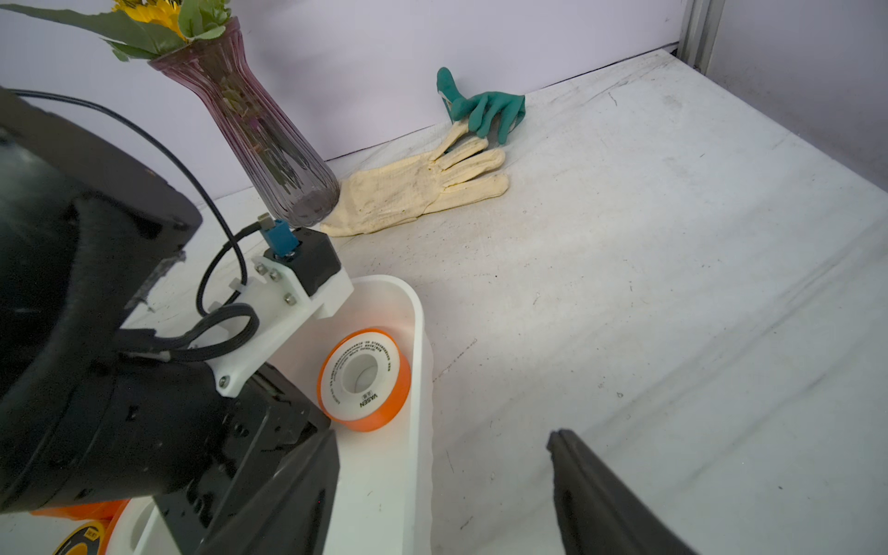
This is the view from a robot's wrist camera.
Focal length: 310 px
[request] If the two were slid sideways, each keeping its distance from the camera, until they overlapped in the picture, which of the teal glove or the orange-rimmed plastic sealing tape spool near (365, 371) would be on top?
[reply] the orange-rimmed plastic sealing tape spool
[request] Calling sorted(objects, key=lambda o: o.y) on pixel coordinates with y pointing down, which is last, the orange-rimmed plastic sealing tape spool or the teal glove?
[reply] the orange-rimmed plastic sealing tape spool
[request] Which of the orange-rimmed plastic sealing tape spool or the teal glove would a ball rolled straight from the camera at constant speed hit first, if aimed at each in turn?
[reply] the orange-rimmed plastic sealing tape spool
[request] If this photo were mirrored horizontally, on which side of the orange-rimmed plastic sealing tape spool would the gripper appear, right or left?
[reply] left
